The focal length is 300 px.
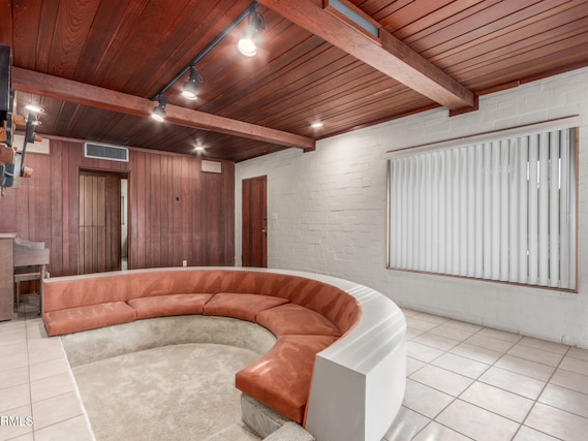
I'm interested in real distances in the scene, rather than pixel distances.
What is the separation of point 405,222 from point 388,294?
1050mm

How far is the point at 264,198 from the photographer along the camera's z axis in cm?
642

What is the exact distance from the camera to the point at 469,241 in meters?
3.57

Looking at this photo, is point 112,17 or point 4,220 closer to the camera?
point 112,17

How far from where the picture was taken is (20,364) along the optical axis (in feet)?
7.43

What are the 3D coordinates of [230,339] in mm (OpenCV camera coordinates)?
(-666, 1251, 3175)

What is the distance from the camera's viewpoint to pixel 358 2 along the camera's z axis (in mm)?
1998

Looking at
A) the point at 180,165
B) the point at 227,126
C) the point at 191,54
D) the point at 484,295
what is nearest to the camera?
the point at 191,54

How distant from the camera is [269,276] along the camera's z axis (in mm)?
3617

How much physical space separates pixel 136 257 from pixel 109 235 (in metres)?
1.61

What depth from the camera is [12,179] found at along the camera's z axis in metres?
1.79

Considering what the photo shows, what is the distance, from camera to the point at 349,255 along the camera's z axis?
15.5 ft

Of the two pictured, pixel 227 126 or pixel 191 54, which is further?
pixel 227 126

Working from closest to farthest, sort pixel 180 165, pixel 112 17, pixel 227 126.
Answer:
1. pixel 112 17
2. pixel 227 126
3. pixel 180 165

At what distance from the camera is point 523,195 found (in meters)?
3.14

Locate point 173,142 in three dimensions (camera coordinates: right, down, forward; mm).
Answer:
(-2181, -1411, 5418)

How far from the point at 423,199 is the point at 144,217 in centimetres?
501

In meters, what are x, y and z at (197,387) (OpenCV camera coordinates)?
(-0.78, 1.35, 2.43)

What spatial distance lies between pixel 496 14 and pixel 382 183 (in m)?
2.40

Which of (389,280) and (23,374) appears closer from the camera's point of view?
(23,374)

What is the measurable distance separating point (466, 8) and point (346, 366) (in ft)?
7.77

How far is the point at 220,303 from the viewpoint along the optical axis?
3263 millimetres

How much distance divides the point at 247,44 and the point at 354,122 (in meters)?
2.63
